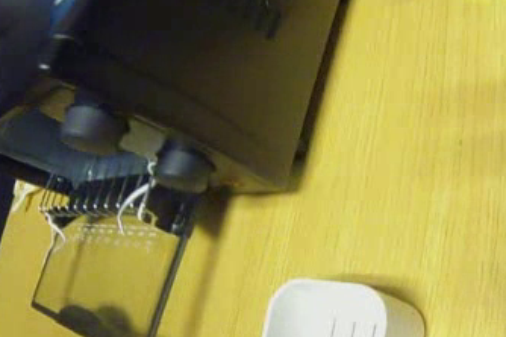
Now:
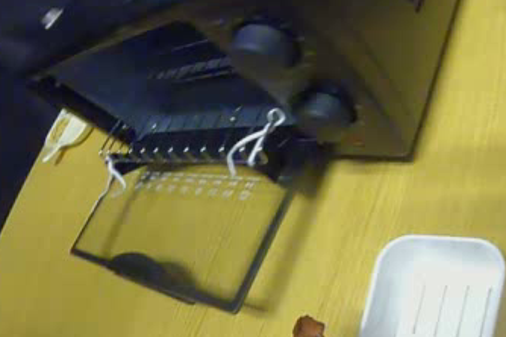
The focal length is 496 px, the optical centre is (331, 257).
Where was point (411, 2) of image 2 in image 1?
[259, 30]
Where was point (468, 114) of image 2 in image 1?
[351, 130]
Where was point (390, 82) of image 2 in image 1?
[235, 126]
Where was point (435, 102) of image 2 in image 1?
[319, 122]
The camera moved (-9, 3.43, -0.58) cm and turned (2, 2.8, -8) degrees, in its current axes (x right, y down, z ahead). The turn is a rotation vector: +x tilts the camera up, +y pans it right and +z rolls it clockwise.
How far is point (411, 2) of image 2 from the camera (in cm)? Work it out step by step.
Same point in image 1: (259, 30)
Lens distortion: too large to triangulate
Estimated depth ≈ 29.7 cm
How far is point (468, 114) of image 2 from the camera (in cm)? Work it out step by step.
Same point in image 1: (351, 130)
Lens distortion: too large to triangulate
Estimated depth ≈ 33.6 cm
